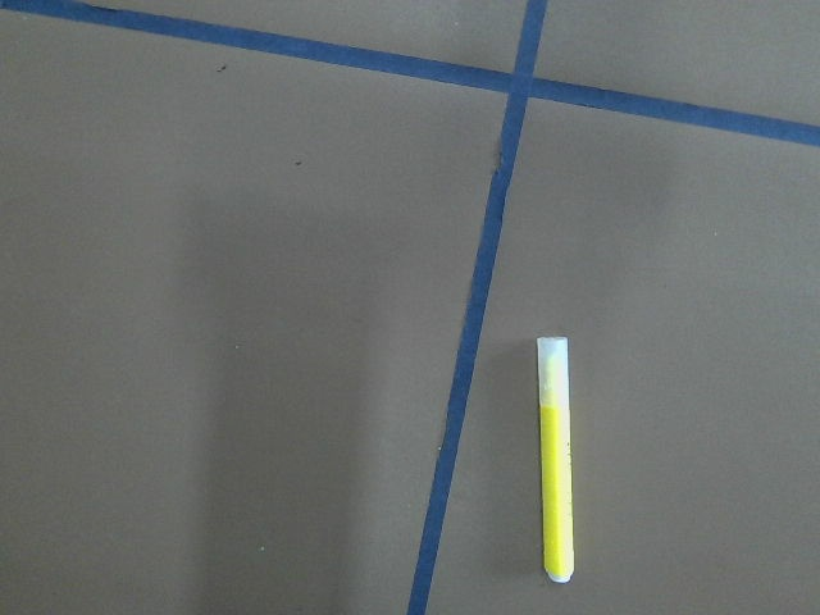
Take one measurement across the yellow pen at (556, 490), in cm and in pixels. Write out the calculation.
Physical size ≈ 13.3 cm
Opposite edges: (552, 337), (559, 581)
Size in the image = √((559 - 552)² + (581 - 337)²) = 244 px
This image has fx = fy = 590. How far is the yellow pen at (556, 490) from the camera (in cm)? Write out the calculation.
Distance from the camera = focal length × physical size / size in the image = 590 × 13.3 / 244 = 32.2 cm
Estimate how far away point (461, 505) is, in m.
0.33
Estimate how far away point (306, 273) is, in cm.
32.6
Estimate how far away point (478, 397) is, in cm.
32.6
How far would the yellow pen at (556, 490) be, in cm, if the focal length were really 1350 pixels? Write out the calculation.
Distance from the camera = focal length × physical size / size in the image = 1350 × 13.3 / 244 = 73.6 cm
